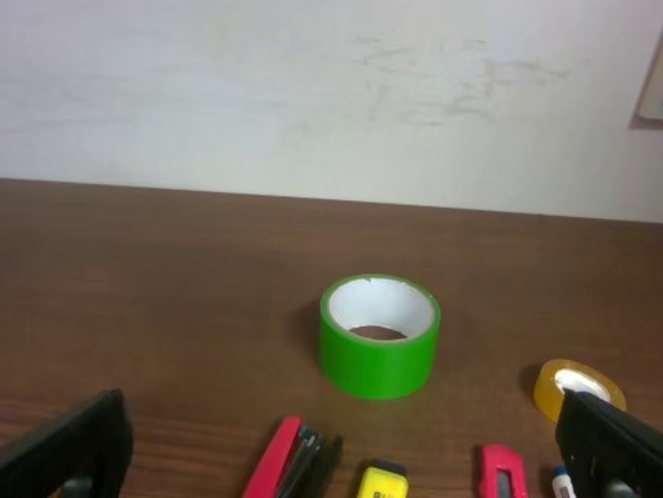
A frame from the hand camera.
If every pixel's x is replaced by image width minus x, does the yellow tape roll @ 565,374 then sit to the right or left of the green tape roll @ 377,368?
Left
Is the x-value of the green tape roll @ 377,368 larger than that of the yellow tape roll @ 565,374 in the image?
No
